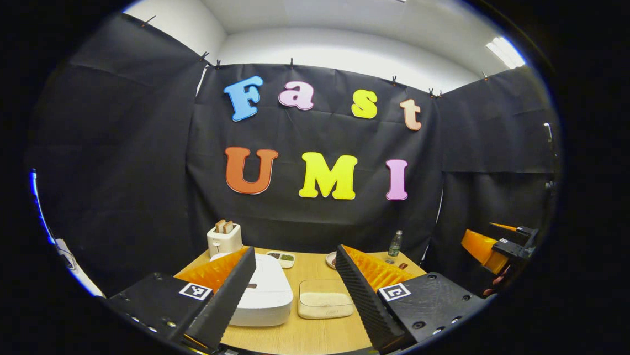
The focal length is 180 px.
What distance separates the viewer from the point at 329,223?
0.995 metres

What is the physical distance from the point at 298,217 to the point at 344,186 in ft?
1.083

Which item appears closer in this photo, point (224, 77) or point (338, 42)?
point (224, 77)

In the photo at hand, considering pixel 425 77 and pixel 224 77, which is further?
pixel 425 77

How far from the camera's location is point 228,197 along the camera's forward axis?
0.911 metres

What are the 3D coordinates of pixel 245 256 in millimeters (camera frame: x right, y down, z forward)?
(-53, 70, 117)

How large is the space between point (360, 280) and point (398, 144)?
43.46 inches

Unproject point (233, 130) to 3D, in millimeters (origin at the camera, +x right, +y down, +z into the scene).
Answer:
(-478, -317, 929)

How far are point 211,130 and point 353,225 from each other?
106.4 centimetres

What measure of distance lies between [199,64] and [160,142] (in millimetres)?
649

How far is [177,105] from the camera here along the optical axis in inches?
26.94

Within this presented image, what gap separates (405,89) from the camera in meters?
1.028

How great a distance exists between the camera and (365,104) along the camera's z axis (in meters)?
1.004

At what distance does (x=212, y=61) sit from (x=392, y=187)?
1584mm

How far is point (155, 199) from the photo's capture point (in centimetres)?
61.4

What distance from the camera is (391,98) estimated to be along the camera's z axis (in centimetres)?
101.7

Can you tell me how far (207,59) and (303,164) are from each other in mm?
1115

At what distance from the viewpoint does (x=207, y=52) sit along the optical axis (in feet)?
2.548

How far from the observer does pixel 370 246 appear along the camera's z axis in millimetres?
996

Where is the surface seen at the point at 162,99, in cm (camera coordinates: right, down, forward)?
(-78.6, -46.0, 56.5)
